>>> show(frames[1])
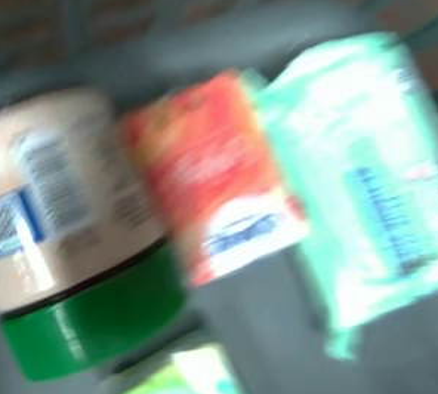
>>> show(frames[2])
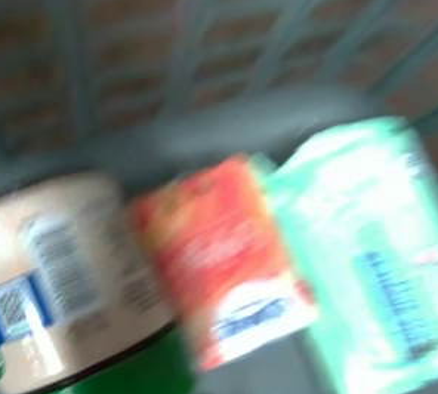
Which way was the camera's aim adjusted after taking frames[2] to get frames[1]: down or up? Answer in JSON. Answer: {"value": "down"}
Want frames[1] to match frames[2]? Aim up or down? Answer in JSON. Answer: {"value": "up"}
